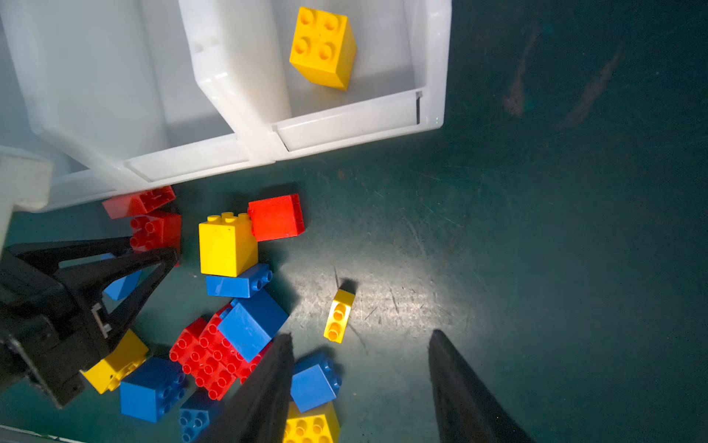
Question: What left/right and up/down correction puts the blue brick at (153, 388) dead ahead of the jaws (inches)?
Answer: Left: 7 inches, then down: 6 inches.

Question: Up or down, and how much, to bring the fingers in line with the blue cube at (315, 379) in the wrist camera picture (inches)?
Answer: Down: 5 inches.

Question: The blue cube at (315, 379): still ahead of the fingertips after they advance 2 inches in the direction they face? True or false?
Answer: True.

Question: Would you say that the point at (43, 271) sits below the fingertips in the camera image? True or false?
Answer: False.

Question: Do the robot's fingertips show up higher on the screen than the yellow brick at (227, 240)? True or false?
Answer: False.

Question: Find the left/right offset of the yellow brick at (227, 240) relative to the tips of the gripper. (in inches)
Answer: Left: 4 inches.

